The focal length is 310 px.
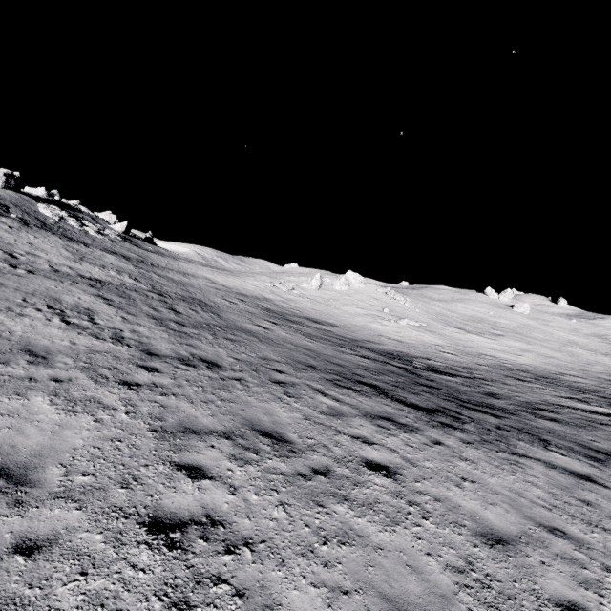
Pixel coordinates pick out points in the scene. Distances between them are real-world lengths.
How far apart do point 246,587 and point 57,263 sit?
1964 centimetres

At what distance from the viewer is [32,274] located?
13703 mm

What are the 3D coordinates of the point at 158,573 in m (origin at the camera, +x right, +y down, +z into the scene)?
(-1.62, 2.93, 3.35)

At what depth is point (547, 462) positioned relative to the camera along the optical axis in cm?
894

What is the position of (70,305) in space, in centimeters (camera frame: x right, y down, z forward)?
(-879, -2, 1141)

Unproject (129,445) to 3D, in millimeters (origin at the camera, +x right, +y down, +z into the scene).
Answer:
(-2980, 2366, 5168)

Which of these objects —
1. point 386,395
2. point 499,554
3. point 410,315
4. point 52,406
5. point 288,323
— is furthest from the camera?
point 410,315

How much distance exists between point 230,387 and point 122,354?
3240 mm

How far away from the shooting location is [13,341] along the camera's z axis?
25.2 ft

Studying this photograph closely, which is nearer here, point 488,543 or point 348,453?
point 488,543

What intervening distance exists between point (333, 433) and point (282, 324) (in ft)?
46.9

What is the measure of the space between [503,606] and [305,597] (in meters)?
2.72

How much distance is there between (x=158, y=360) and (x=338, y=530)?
6.71 metres

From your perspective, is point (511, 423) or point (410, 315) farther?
point (410, 315)

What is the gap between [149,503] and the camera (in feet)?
13.7

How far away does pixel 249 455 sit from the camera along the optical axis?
225 inches

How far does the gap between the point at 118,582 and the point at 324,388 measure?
297 inches

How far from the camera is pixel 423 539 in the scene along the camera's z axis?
4.77m

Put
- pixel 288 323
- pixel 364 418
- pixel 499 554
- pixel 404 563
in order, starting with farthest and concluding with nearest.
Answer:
1. pixel 288 323
2. pixel 364 418
3. pixel 499 554
4. pixel 404 563

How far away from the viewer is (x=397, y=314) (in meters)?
39.7

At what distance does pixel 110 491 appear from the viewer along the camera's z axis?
13.8 ft

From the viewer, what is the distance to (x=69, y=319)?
396 inches

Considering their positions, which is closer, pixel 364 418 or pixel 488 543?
pixel 488 543
